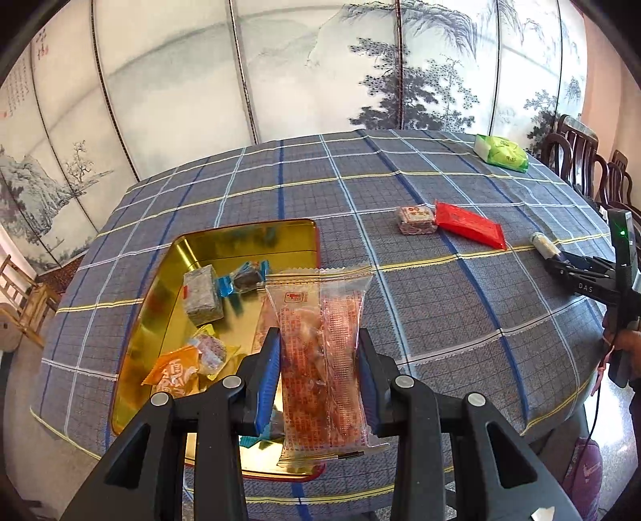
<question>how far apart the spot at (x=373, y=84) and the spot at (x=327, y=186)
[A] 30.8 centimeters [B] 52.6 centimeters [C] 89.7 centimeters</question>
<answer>[B]</answer>
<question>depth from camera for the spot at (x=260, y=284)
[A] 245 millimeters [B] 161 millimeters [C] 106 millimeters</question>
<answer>[A]</answer>
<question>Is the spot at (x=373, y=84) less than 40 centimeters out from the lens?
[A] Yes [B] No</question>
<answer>[B]</answer>
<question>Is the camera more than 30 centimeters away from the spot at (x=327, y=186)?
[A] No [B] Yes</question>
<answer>[B]</answer>
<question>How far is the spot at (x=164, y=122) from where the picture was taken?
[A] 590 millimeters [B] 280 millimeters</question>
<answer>[A]</answer>
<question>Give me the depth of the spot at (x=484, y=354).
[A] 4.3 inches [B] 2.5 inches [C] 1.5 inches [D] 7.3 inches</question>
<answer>[D]</answer>
